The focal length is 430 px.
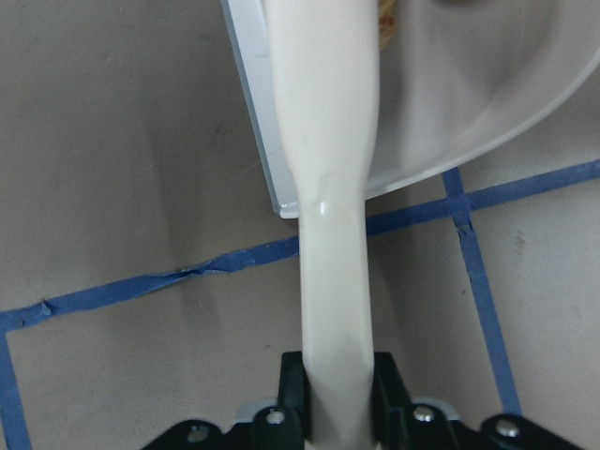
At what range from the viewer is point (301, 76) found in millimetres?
144

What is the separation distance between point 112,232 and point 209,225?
0.046m

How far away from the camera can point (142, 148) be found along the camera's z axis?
214mm

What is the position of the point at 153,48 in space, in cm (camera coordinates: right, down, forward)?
(-7.4, -8.9, 21.6)

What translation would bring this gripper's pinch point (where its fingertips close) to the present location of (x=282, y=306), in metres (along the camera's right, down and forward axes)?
(-0.022, -0.018, 0.058)

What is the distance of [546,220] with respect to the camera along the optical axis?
0.238 metres

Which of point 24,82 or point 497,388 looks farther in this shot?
point 497,388

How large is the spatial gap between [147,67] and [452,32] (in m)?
0.160

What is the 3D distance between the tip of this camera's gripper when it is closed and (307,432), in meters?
0.031

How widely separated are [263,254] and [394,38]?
0.132m

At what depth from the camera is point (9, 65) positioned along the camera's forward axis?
20.8 centimetres

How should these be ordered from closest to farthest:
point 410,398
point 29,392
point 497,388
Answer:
point 410,398, point 29,392, point 497,388

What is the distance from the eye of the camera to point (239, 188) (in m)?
0.219

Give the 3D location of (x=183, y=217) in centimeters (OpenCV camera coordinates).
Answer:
(-5.9, -0.4, 21.5)

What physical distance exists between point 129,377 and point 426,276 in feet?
0.512

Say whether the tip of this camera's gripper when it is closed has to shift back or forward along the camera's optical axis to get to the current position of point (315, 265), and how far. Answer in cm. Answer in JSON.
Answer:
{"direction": "back", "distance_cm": 1.8}

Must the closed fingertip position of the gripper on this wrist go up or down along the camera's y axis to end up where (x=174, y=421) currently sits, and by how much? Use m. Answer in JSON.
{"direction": "down", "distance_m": 0.037}

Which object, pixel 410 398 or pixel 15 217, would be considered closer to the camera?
pixel 410 398

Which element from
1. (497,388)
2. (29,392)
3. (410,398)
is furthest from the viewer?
(497,388)

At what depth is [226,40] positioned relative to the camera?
0.724ft

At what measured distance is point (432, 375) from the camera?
226mm

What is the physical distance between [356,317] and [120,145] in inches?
5.75

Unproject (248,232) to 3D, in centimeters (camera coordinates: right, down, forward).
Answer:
(-2.7, 0.3, 21.8)

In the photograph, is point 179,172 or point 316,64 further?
point 179,172

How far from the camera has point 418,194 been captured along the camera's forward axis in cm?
23.0

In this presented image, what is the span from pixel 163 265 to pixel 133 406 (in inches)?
2.70

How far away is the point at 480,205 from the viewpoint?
234 mm
